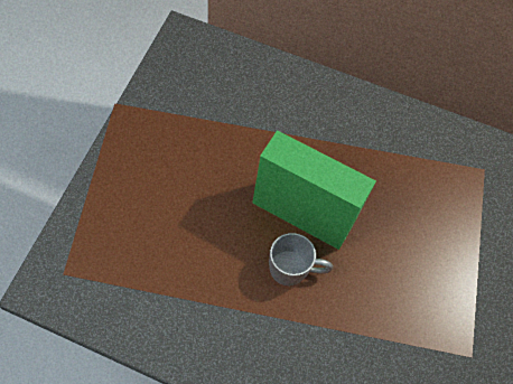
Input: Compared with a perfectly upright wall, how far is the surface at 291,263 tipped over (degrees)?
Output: 90 degrees.
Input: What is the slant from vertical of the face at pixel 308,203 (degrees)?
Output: 0 degrees.
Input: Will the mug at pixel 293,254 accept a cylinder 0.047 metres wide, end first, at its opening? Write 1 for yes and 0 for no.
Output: 1
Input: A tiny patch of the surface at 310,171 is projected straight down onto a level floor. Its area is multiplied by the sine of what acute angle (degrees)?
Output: 90 degrees.
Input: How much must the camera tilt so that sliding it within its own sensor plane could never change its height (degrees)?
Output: 27 degrees.
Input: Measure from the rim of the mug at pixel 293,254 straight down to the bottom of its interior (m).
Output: 0.061 metres.
